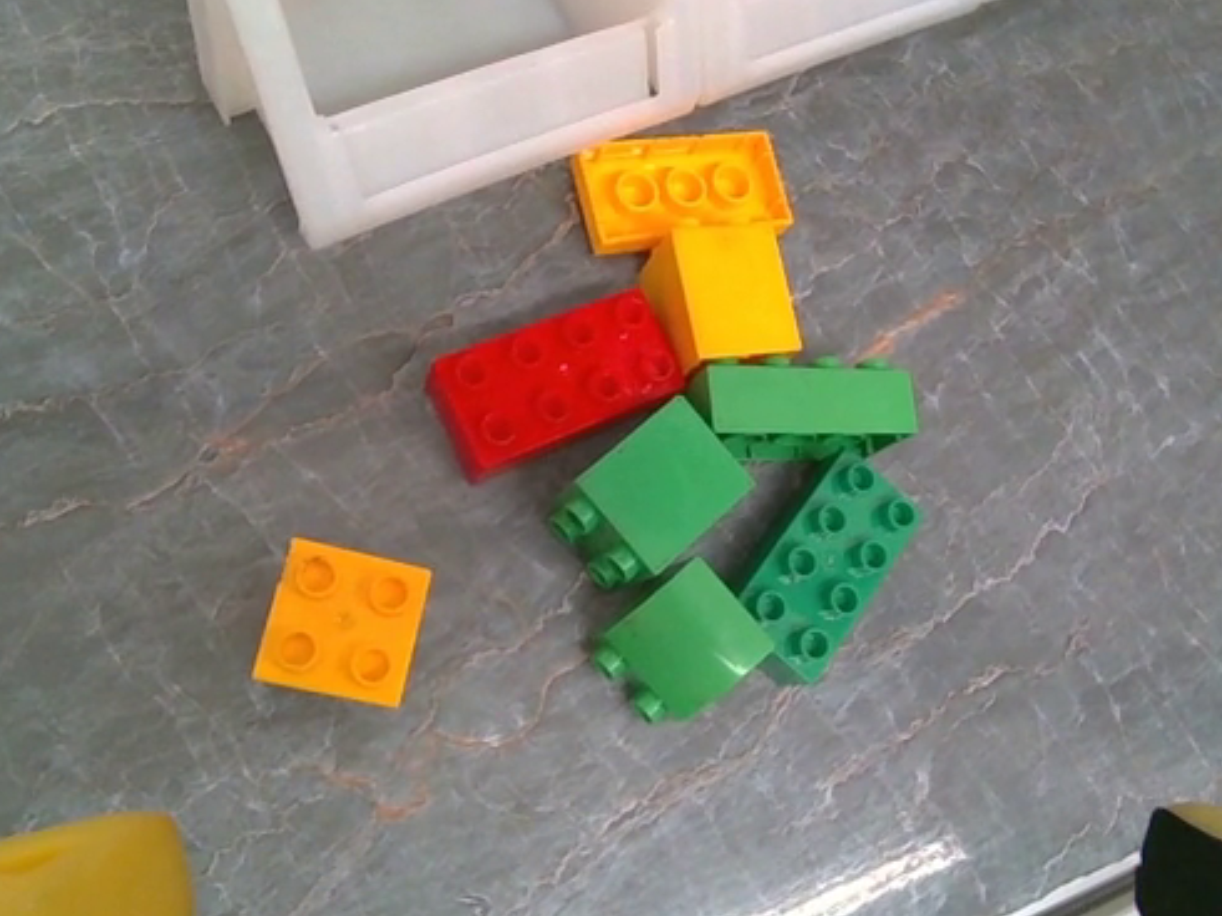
Input: Going straight to the orange-yellow lego at pixel (640, 187) from the orange block at pixel (347, 606), does the wrist move toward the image's right or left side? Return JSON.
Output: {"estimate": "right"}
Input: To hold on to the orange block at pixel (347, 606) for as long as possible while panning, which way should the camera go, right or left? Return JSON.
Output: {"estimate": "left"}
